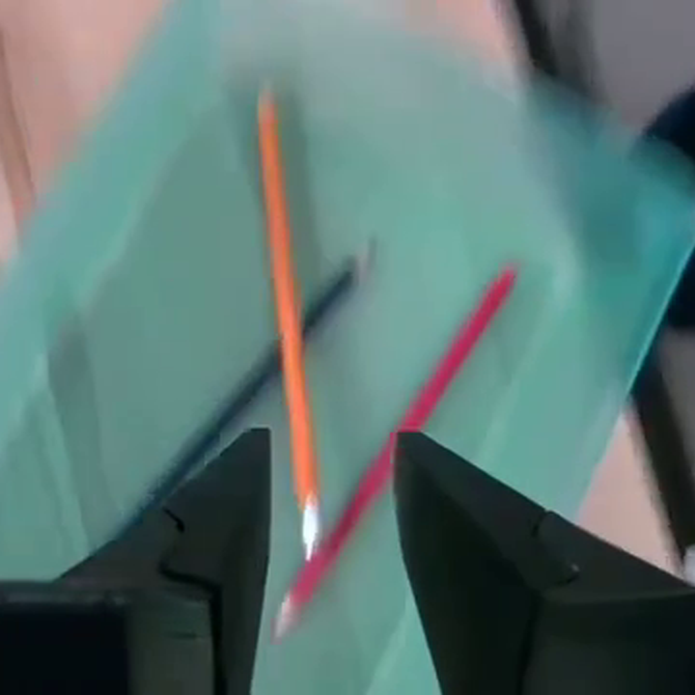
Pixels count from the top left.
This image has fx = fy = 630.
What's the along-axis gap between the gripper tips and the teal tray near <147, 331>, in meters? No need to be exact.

Roughly 0.14 m ahead of the tips.

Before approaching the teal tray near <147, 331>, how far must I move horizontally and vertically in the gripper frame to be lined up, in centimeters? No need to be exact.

Move 7 cm to the left and 2 cm down.

